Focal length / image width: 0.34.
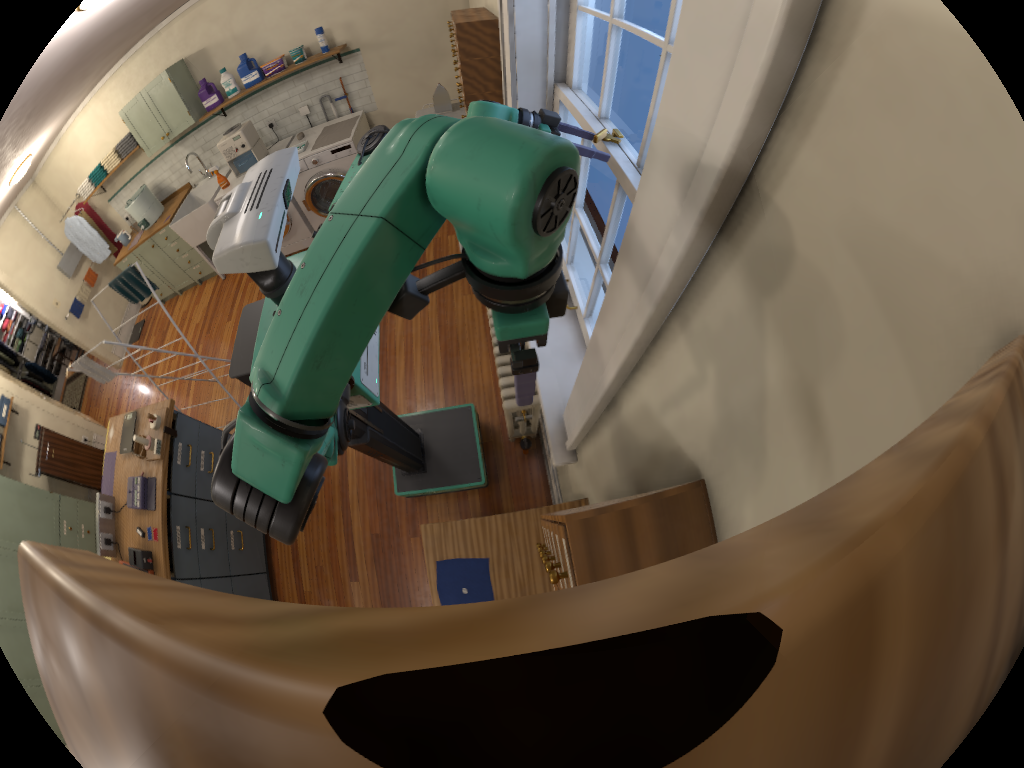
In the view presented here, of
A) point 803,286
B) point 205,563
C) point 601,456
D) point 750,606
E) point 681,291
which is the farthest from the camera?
point 205,563

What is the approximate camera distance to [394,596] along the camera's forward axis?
1.528 meters

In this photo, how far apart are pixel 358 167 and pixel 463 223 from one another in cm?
64.1

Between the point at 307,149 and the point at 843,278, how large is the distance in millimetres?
2770

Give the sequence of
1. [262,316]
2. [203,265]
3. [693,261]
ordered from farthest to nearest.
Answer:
[203,265]
[262,316]
[693,261]

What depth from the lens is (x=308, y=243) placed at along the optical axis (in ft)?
7.939

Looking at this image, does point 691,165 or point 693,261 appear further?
point 693,261

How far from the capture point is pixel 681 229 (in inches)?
9.10

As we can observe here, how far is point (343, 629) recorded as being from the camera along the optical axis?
19 millimetres

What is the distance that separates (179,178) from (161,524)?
10.060 feet

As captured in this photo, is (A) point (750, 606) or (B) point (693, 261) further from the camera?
(B) point (693, 261)

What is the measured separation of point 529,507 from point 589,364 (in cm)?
125.5

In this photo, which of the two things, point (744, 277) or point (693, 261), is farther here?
point (693, 261)

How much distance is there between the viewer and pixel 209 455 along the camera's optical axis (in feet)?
4.166

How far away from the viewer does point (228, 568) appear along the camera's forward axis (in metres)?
1.168

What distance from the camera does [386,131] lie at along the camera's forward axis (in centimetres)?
56.9

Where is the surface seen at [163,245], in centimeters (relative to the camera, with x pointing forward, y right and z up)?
(182.8, -318.7, 126.6)

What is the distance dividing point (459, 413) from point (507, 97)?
4.430 feet

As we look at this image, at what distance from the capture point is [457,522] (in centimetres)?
95.7

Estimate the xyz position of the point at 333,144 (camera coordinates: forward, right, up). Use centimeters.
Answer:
(170.9, -118.9, 159.5)

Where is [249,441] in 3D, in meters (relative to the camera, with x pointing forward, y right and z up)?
(0.178, -0.171, -0.037)

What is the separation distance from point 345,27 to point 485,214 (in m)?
2.814

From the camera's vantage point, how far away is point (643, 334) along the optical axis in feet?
1.199
